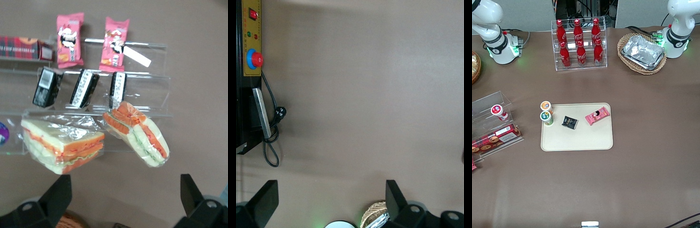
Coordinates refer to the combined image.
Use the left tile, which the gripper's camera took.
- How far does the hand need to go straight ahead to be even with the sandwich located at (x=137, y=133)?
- 0.115 meters
